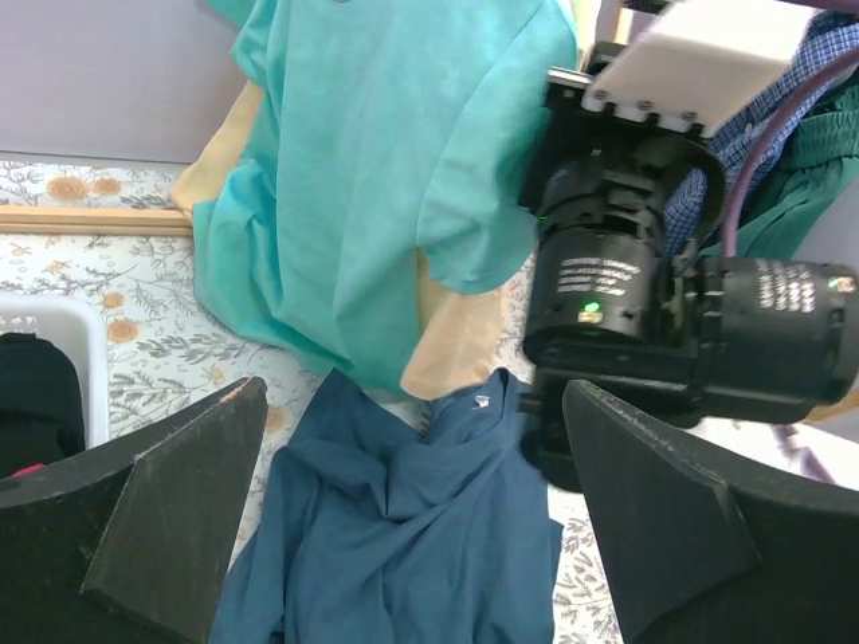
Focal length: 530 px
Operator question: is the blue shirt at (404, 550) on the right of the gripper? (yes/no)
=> No.
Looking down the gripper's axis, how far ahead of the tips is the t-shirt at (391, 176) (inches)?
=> 10.0 inches ahead.
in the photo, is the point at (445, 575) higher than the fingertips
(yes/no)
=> No.
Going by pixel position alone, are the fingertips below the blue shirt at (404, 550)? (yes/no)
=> No.
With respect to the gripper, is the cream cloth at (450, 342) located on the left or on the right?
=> The cream cloth at (450, 342)? right.
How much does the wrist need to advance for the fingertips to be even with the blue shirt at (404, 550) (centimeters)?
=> I'd say 6.5 centimeters.
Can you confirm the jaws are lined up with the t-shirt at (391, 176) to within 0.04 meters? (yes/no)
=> No.
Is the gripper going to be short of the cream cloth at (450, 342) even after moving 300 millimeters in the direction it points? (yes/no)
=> No.
